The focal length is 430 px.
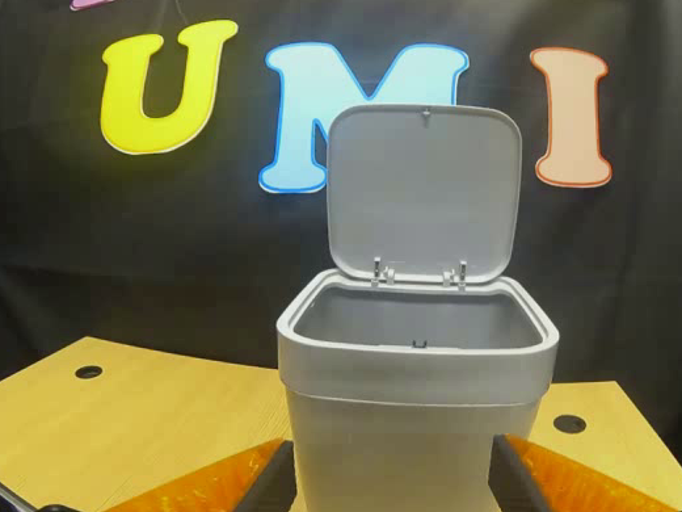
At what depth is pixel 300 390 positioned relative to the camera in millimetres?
266

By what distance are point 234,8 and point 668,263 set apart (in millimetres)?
1006

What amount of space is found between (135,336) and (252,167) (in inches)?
17.91

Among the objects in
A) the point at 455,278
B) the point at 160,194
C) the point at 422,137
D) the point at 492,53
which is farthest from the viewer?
the point at 160,194

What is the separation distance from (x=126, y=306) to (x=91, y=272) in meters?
0.114

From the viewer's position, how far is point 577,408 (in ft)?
1.989

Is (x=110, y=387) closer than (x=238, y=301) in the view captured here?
Yes

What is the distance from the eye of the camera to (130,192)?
72.2 cm

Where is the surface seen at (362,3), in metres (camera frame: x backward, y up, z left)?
(-0.630, 0.517, -0.022)

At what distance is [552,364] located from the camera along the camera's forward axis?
0.821 feet

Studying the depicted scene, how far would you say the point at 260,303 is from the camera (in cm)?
74.0

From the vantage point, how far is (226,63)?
669 millimetres

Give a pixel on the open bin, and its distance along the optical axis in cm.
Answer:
(417, 401), 25.3 cm

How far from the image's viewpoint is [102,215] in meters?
0.735

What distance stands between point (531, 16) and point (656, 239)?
54.2 centimetres

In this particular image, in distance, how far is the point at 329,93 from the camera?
0.656 m

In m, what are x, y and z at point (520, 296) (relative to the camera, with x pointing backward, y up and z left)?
(-0.365, -0.042, -0.166)

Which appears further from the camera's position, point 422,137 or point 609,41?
point 609,41
